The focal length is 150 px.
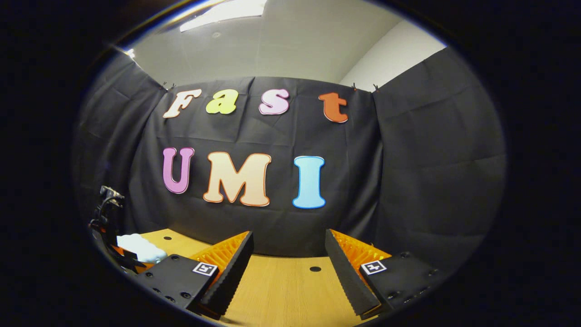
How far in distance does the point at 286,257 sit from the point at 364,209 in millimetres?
518

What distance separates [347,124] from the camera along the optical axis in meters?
0.79

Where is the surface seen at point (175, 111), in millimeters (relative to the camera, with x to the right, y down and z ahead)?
(-927, -511, 799)

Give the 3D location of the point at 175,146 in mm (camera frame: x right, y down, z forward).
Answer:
(-755, -157, 717)

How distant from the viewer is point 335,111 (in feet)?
2.64

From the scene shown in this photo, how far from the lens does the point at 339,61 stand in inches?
56.99

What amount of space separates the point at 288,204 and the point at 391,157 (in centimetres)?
60.8

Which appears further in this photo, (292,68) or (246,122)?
(292,68)

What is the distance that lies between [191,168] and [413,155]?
117.2 cm

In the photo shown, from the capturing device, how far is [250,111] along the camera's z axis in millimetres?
815

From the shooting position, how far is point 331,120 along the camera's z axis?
78.6cm

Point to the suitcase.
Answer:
(139, 247)

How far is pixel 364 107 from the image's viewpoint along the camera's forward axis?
81.1cm

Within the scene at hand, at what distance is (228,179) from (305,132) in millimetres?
498

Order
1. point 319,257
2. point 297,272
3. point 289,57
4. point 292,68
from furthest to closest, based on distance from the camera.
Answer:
point 292,68 → point 289,57 → point 319,257 → point 297,272

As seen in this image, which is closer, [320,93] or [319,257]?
[319,257]

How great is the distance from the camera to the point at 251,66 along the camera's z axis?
172.3cm

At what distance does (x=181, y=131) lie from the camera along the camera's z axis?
2.455 ft
